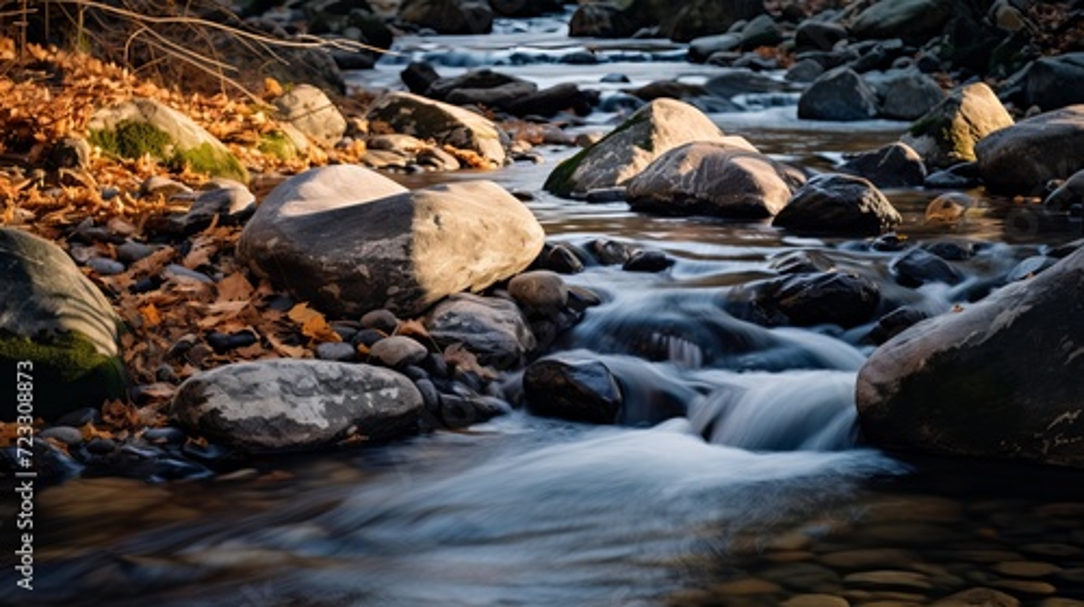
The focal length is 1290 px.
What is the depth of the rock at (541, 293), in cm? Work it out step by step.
Endpoints: (507, 292), (568, 292)
Real size: about 30.3 cm
Size in the image = 568 - 507 = 61 px
Distance from the camera = focal length * real size / size in the image = 1290 * 30.3 / 61 = 640.8 cm
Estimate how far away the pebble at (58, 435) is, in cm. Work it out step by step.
Endpoints: (43, 429), (82, 440)
Real size: about 15.2 cm
Size in the image = sqrt((82 - 43)^2 + (440 - 429)^2) = 41 px
Distance from the camera = focal length * real size / size in the image = 1290 * 15.2 / 41 = 478.2 cm
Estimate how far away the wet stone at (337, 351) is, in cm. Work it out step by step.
Endpoints: (315, 351), (355, 351)
Real size: about 17.7 cm
Size in the image = 355 - 315 = 40 px
Distance from the camera = focal length * real size / size in the image = 1290 * 17.7 / 40 = 570.8 cm
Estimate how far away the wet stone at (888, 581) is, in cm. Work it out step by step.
Endpoints: (843, 578), (932, 582)
Real size: about 25.4 cm
Size in the image = sqrt((932 - 843)^2 + (582 - 578)^2) = 89 px
Distance from the camera = focal length * real size / size in the image = 1290 * 25.4 / 89 = 368.2 cm
